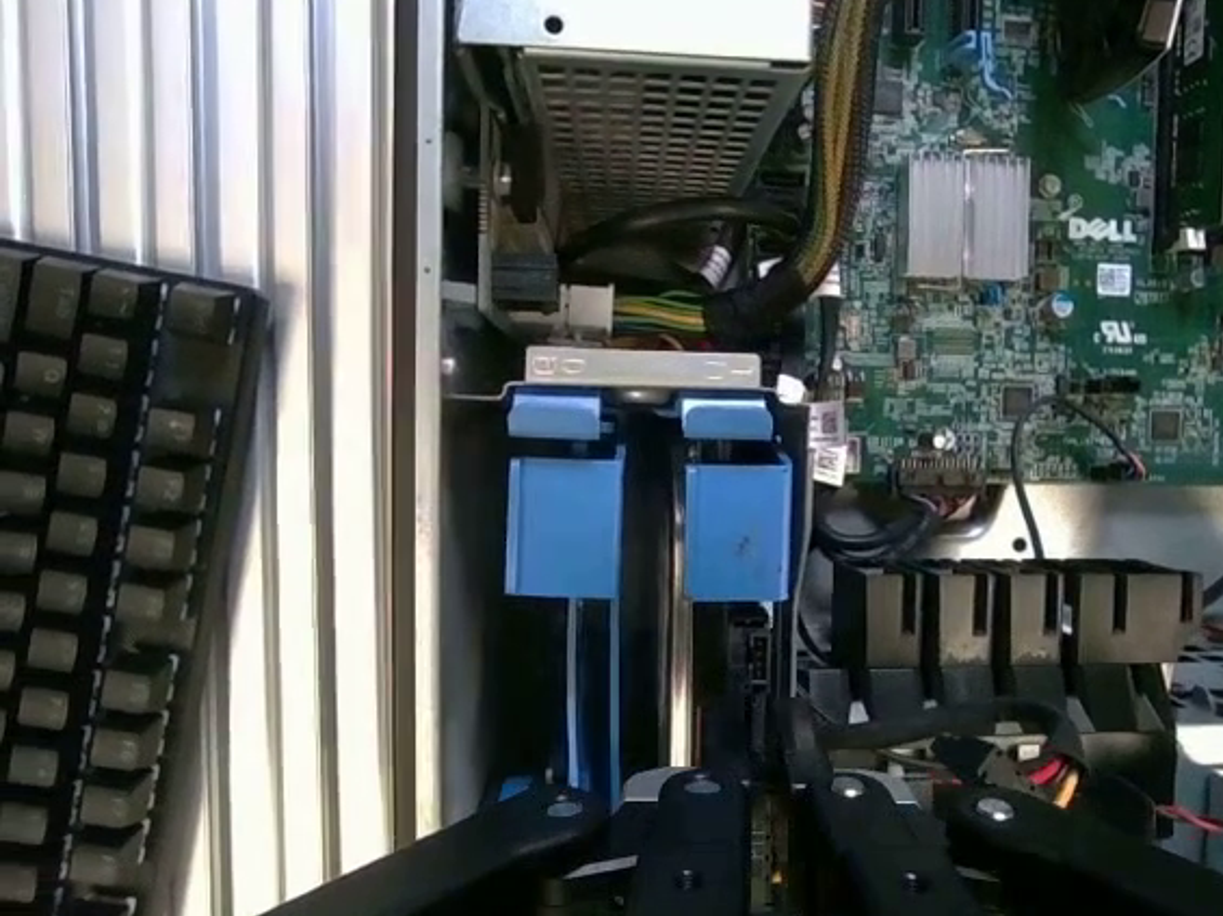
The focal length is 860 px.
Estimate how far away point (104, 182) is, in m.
0.301
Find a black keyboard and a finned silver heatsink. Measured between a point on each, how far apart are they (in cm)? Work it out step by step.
Black keyboard: at (126, 362), depth ≈ 27.1 cm
Finned silver heatsink: at (964, 204), depth ≈ 29.7 cm
Difference across the image ≈ 28.3 cm
Depth difference = 29.7 - 27.1 = 2.6 cm
Total distance = sqrt(difference across the image^2 + depth difference^2) = sqrt(28.3^2 + 2.6^2) = 28.4 cm
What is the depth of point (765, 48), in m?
0.151
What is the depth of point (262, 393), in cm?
31.0
